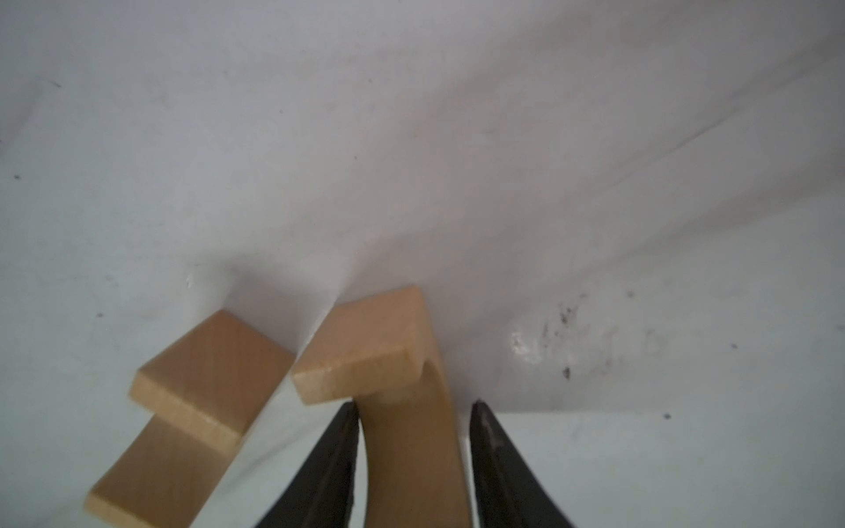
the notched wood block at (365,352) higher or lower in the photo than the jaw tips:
higher
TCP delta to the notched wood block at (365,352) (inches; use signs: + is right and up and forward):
-0.4, 1.5, -0.5
